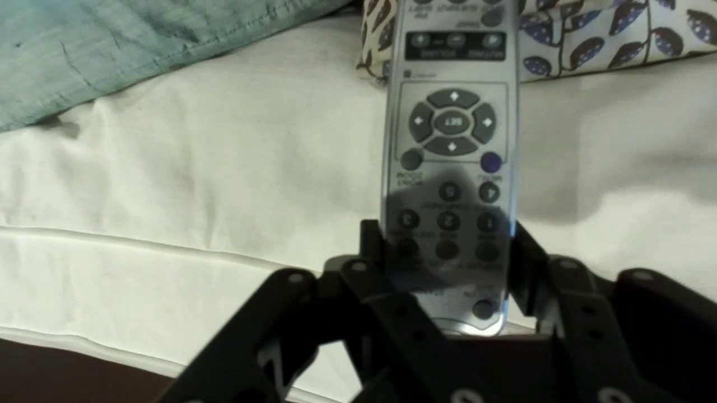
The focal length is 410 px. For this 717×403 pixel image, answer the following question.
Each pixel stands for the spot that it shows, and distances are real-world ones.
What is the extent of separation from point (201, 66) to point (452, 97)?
255 millimetres

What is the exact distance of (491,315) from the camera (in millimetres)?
148

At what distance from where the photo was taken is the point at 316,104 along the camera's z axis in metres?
0.280

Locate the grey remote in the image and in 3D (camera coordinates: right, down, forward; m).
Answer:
[453,120], at (0.033, -0.030, 0.148)

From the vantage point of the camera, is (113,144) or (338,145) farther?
(113,144)

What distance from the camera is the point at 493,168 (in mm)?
146

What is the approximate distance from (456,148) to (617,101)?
0.412ft

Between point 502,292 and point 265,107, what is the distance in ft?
0.716

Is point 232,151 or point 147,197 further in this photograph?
point 147,197

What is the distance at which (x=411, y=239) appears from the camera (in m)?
0.150

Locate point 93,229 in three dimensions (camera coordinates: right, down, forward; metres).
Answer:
(-0.226, 0.023, 0.348)

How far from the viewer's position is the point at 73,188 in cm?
35.3

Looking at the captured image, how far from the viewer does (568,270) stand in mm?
122

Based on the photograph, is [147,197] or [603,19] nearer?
[603,19]

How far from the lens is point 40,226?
0.364 meters

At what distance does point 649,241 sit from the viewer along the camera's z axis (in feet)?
0.667

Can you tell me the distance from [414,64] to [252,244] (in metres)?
0.194

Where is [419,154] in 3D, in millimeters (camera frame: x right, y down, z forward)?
(21, -18, 150)
